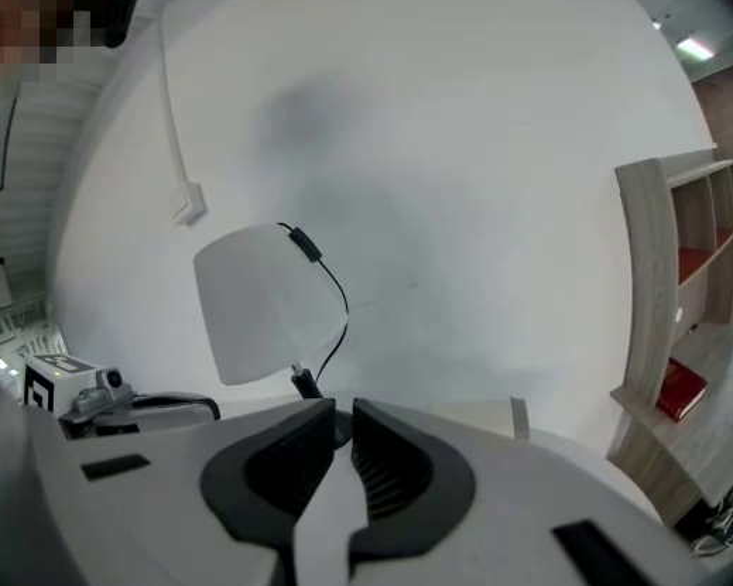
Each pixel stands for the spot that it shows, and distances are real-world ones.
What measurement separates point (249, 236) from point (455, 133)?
0.42 meters

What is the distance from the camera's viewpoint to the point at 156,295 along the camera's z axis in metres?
0.54

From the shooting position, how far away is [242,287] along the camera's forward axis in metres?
0.22

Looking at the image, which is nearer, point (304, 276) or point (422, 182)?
point (304, 276)

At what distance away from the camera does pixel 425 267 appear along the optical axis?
41.9cm

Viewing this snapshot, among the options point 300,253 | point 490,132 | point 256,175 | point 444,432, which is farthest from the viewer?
point 256,175

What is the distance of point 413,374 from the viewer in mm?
471

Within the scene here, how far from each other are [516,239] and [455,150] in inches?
8.32

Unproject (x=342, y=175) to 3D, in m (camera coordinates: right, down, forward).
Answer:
(-0.045, -0.235, 0.396)

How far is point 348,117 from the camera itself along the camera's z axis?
0.36m

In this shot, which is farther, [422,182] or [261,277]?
[422,182]

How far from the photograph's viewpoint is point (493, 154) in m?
0.35

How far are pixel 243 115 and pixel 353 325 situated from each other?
569mm

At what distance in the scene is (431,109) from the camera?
13.49 inches

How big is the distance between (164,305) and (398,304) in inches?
29.20

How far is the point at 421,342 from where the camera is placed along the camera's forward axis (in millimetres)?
453

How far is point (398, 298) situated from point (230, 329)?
315mm

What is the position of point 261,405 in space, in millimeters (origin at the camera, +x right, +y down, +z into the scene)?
(-299, 329, 534)

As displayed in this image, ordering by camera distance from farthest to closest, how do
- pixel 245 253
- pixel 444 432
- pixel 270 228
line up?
pixel 270 228 → pixel 245 253 → pixel 444 432

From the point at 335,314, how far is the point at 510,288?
366mm

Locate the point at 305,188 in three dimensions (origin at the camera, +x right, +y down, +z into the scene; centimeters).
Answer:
(-12.4, -21.8, 40.9)

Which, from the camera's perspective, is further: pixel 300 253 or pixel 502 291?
pixel 502 291

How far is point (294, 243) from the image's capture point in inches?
11.65
